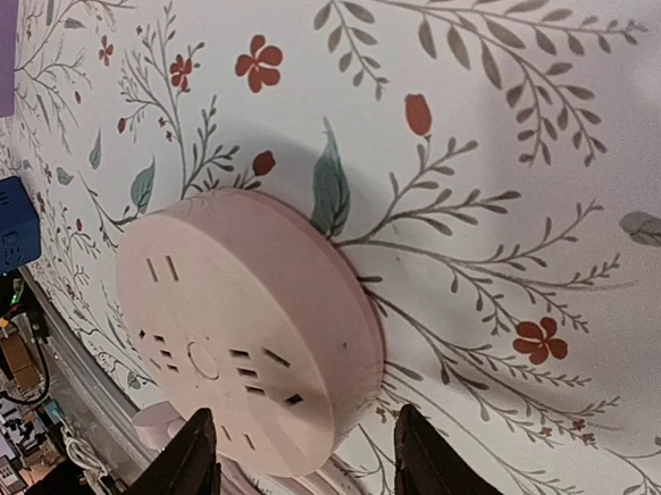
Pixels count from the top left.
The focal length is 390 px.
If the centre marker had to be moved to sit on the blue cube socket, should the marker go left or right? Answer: left
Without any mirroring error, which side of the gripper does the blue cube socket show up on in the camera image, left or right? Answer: left
